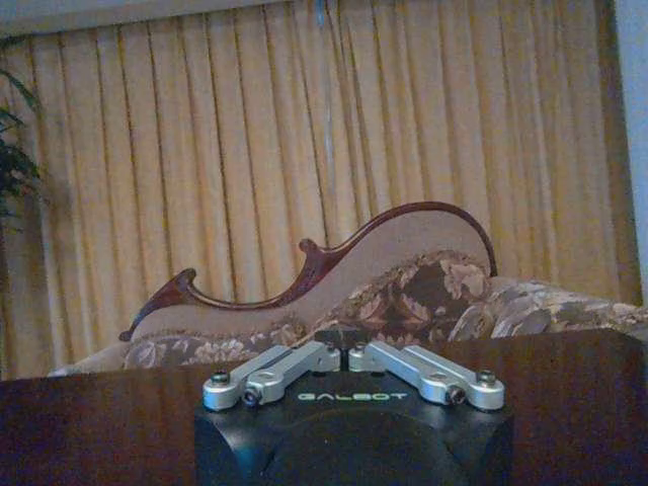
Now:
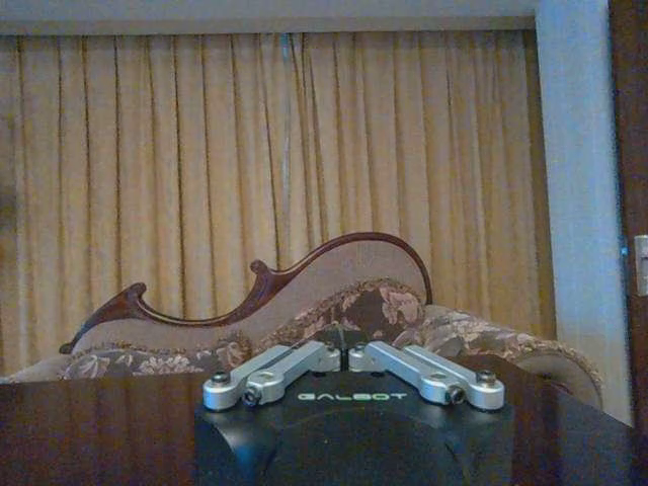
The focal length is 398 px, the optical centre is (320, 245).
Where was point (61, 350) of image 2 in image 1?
[120, 338]
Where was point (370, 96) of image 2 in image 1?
[414, 56]
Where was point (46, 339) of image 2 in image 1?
[107, 327]
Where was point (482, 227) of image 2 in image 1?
[547, 189]
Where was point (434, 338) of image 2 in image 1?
[511, 312]
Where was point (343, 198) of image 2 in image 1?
[391, 169]
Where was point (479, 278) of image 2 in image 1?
[546, 246]
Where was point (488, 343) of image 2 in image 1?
[577, 316]
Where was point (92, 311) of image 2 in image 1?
[146, 299]
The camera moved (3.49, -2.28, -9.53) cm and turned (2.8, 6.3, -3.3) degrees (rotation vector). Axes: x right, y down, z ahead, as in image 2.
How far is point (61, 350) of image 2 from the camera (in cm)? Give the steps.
In image 1: (120, 338)
Lens distortion: small
With the camera's turn undone = (120, 338) rotated by (-2.8, -6.3, 3.3) degrees = (53, 352)
Parallax in x = 53 - 61 = -8 px, too small to triangulate
Estimated depth: about 175.6 cm
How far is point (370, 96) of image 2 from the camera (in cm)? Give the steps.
In image 1: (414, 56)
Lens distortion: small
With the camera's turn undone = (414, 56) rotated by (-2.8, -6.3, 3.3) degrees = (377, 87)
Parallax in y = 87 - 96 = -9 px, too small to triangulate
Estimated depth: about 246.3 cm
